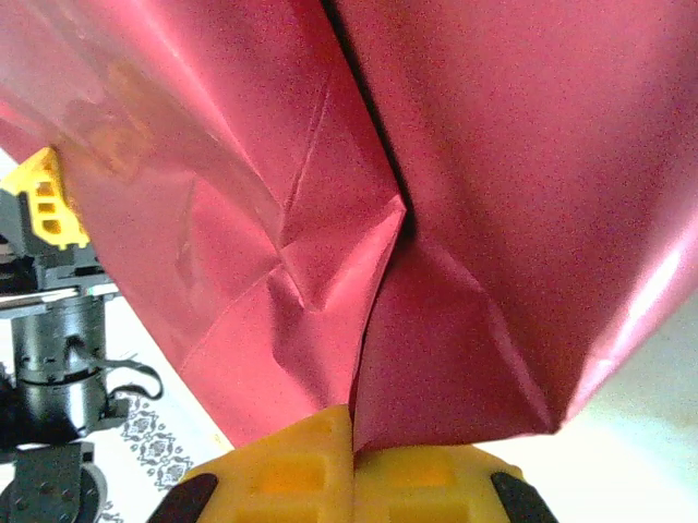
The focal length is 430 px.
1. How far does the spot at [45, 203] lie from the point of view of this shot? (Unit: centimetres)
From where the picture was taken, the spot at [45, 203] is about 26.1 cm away.
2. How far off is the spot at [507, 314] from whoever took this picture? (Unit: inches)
Along the camera's viewing axis, the spot at [507, 314] is 3.6 in out.
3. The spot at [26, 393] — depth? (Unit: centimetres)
Relative to the camera, the spot at [26, 393] sits at a depth of 28.5 cm.
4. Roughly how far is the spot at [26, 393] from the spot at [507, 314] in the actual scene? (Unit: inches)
From the spot at [26, 393] to the spot at [507, 314] it is 12.8 in.
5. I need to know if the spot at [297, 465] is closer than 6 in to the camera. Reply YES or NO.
YES.
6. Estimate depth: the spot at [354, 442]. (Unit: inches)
The depth of the spot at [354, 442] is 2.9 in.
